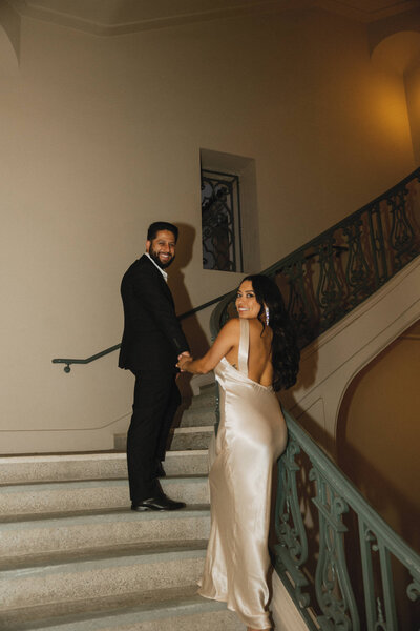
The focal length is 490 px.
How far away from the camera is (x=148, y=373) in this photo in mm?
3021

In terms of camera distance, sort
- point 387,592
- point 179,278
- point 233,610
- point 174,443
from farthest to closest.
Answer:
point 179,278, point 174,443, point 233,610, point 387,592

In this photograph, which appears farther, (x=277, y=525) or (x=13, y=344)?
(x=13, y=344)

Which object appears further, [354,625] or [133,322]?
[133,322]

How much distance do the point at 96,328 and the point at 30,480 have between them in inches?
69.3

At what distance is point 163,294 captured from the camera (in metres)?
3.13

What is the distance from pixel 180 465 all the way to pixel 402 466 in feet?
12.5

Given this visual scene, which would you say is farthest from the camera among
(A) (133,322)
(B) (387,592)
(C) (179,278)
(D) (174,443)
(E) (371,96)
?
(E) (371,96)

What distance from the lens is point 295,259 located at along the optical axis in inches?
177

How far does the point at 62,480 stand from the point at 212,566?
4.29 ft

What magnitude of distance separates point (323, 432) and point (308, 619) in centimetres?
224

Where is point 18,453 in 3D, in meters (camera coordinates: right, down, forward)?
(-1.64, 1.18, 4.21)

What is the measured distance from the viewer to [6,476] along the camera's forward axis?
322 cm

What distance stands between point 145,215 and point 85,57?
180 cm

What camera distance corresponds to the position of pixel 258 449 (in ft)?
7.77

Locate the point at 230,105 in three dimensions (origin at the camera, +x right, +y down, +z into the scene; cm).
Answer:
(25, -253, 593)

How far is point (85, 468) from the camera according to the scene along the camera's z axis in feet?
10.9

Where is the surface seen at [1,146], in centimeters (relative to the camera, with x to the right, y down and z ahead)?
(-197, -160, 465)

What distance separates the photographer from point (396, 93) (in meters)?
7.21

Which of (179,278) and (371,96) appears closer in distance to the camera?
(179,278)

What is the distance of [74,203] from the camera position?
4.84m

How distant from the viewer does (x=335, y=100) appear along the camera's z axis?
665 cm

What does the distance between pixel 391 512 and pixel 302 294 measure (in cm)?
313
